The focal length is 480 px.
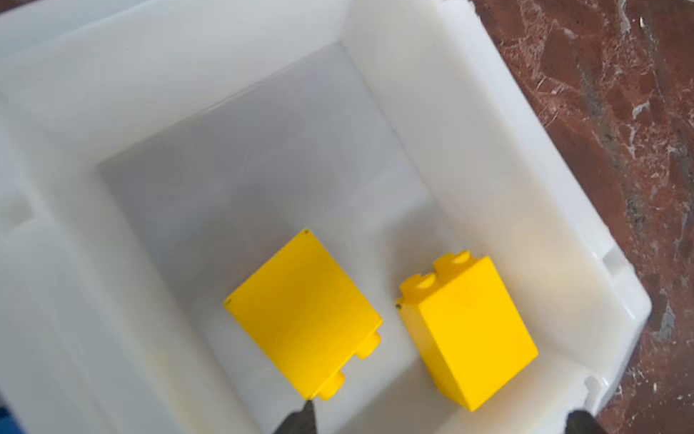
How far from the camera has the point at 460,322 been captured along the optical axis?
16.6 cm

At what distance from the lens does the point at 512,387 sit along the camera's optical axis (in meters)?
0.179

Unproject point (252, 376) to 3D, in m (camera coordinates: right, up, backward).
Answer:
(-0.030, -0.051, -0.184)

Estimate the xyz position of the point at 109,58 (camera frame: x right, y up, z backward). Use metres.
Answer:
(-0.054, 0.036, -0.123)

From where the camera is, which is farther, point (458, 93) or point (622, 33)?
point (622, 33)

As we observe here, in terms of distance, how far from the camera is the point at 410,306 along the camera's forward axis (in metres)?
0.172

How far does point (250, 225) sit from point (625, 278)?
13.0 cm

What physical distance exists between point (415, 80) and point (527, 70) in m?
0.090

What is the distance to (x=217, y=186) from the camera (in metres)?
0.189

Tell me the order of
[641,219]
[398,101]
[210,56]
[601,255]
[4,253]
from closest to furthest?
1. [4,253]
2. [601,255]
3. [210,56]
4. [398,101]
5. [641,219]

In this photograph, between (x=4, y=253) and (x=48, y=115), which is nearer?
(x=4, y=253)

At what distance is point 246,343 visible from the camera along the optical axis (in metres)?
0.185

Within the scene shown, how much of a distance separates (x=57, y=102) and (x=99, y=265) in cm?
4.1

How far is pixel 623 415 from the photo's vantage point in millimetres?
209

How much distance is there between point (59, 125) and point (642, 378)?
0.797 feet

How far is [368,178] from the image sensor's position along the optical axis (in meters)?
0.199

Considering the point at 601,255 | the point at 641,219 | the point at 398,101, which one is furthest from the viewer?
the point at 641,219

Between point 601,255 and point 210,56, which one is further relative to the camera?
point 210,56

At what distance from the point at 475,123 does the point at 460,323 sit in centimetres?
6.5

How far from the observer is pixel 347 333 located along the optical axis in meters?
0.159

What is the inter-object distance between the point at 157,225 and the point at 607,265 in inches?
5.85

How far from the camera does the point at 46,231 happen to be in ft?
0.357

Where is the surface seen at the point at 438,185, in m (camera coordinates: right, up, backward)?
(0.038, 0.012, -0.193)
